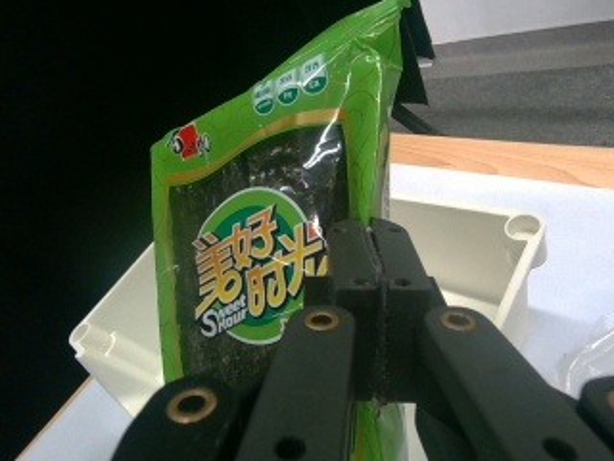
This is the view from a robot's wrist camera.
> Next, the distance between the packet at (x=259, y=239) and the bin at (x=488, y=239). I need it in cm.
About 14.9 cm.
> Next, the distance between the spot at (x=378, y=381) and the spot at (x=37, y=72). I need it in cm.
About 109.1 cm.
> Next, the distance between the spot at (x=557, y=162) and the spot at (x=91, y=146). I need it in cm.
About 101.1 cm.
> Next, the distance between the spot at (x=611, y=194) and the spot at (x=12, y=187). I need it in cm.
About 108.1 cm.
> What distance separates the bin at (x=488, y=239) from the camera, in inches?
About 9.1 in.
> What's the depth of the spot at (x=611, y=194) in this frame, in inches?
About 11.3 in.
